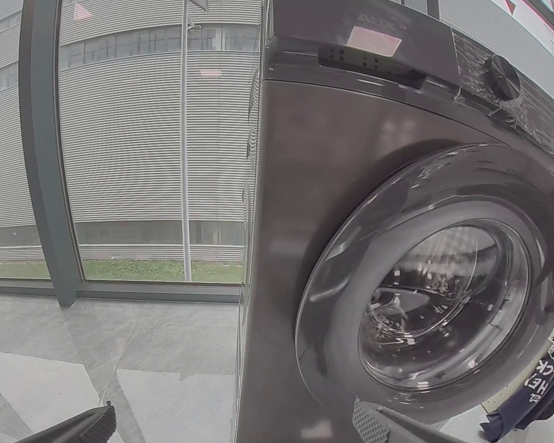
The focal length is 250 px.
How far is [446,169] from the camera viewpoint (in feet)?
0.877

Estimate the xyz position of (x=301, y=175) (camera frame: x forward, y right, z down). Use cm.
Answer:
(27.6, 2.6, -4.9)

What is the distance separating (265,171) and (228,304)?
92.7cm

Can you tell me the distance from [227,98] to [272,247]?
0.820 meters

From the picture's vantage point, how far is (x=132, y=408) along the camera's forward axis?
0.493 metres

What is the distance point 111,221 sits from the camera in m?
0.962

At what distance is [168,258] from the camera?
105.1 centimetres

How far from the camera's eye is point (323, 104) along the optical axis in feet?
0.839

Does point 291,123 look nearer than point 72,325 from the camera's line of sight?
Yes

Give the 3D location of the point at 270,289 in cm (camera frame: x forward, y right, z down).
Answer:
(30.7, -0.7, 8.4)

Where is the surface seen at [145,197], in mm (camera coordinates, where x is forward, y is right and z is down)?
(966, -530, -115)

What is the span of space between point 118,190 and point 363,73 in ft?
3.293

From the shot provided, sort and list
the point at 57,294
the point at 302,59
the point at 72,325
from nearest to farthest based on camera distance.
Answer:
the point at 302,59
the point at 72,325
the point at 57,294

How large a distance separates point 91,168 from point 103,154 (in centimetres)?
8.1

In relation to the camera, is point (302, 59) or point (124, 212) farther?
point (124, 212)

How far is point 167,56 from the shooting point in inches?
33.24

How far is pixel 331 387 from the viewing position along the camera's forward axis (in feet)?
1.091

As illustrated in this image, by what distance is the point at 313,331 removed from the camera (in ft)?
0.971

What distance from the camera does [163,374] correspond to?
2.086 ft

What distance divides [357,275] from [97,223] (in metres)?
1.096

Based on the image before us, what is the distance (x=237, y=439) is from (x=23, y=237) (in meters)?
1.306

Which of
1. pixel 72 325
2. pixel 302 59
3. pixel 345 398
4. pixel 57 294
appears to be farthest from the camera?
pixel 57 294

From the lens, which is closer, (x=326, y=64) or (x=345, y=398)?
(x=326, y=64)
